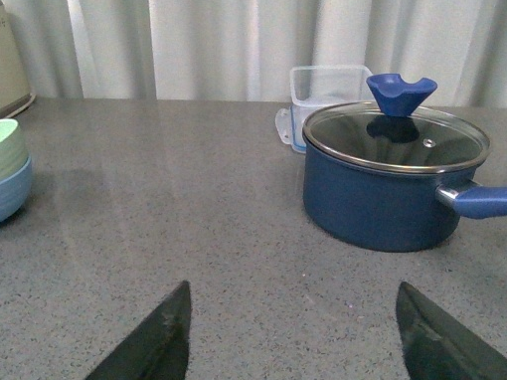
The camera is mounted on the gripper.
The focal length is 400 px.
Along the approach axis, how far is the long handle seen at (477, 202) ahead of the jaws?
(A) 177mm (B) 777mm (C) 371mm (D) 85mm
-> A
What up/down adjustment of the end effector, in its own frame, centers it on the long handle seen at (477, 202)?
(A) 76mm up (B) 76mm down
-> B
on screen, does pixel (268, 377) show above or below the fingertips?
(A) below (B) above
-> A
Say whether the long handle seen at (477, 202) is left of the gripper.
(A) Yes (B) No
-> B
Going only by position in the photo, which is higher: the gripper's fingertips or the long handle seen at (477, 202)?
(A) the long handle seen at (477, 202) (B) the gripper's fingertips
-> A
